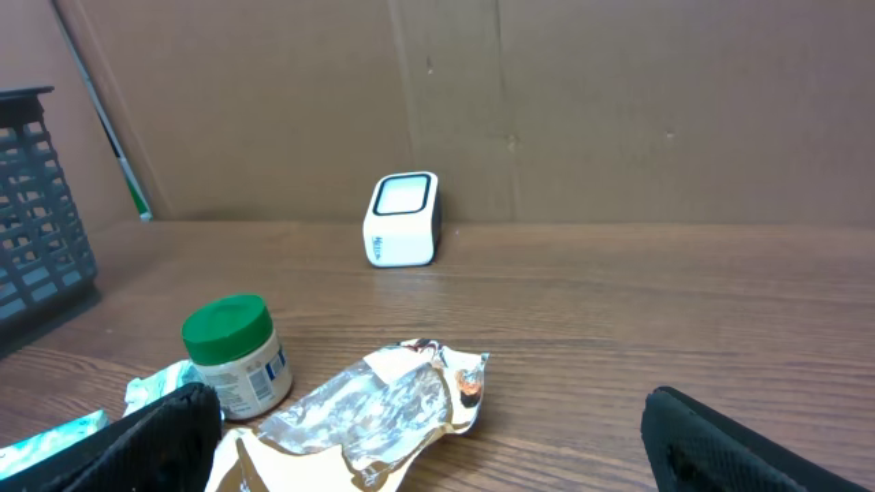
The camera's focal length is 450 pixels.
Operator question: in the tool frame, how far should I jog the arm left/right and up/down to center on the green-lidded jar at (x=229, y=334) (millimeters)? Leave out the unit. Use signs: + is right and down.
-153, 126
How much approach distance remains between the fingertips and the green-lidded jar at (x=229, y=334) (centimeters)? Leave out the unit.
19.8
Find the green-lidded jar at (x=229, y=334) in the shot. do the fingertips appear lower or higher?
lower
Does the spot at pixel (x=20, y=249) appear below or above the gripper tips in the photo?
above
